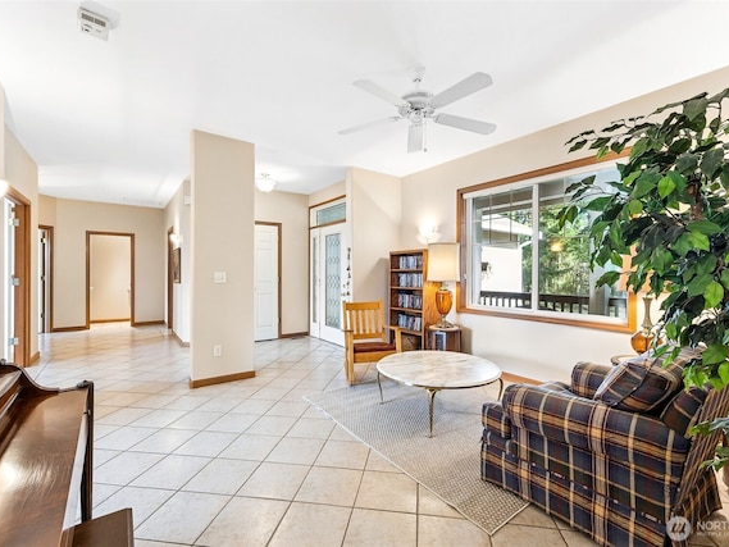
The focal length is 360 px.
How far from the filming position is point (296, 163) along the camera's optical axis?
479 cm

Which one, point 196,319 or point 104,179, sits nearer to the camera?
point 196,319

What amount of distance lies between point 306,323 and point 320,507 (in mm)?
4821

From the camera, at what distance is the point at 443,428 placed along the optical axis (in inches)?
108

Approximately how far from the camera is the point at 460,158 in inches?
177

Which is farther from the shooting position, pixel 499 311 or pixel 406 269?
pixel 406 269

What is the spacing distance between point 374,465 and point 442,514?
567mm

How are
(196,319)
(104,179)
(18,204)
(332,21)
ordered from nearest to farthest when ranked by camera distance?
1. (332,21)
2. (196,319)
3. (18,204)
4. (104,179)

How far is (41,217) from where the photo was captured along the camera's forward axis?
682 centimetres

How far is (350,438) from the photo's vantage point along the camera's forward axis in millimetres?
2631

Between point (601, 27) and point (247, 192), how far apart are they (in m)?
3.36

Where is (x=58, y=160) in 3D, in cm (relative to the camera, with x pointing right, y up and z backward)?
(-408, 151, -489)

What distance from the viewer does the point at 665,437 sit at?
137 centimetres

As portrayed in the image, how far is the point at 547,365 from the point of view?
11.8 feet

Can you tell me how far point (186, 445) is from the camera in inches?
100

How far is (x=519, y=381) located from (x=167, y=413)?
3437 millimetres

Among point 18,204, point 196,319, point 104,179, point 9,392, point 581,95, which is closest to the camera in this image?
point 9,392

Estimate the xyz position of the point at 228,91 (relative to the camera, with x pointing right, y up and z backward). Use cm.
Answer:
(-110, 149, -295)

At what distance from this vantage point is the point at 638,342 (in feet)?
8.63

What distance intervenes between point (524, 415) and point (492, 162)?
3166mm

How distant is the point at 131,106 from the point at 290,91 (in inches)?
60.4

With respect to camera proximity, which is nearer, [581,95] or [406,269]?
[581,95]

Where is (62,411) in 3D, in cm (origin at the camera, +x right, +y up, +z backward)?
(-106, -48, -128)
